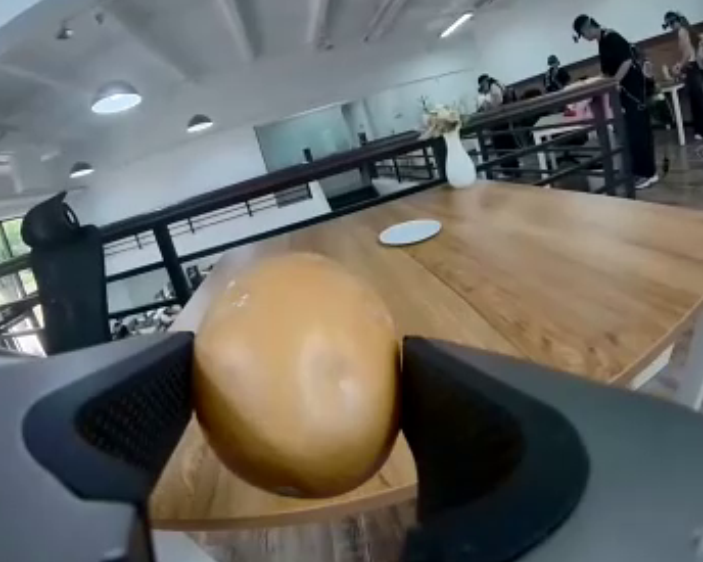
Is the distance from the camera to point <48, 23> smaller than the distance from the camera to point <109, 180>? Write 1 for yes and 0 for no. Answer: 1
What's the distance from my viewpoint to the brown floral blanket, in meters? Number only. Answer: not visible
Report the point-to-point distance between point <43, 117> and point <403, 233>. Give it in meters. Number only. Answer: 7.2
